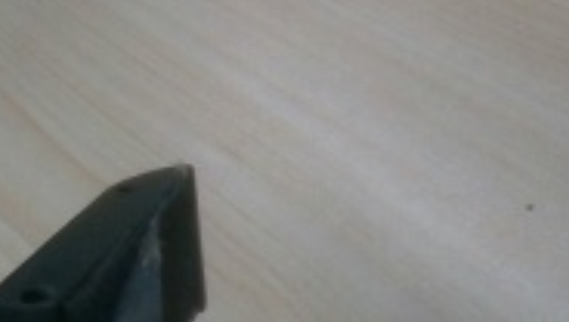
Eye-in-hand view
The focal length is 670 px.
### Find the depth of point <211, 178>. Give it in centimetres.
15.7

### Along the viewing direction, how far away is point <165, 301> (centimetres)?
8.9

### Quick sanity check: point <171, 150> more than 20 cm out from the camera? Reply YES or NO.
NO

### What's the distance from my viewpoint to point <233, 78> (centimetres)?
17.0

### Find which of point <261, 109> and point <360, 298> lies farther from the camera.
point <261, 109>

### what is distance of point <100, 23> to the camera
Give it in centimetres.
19.2

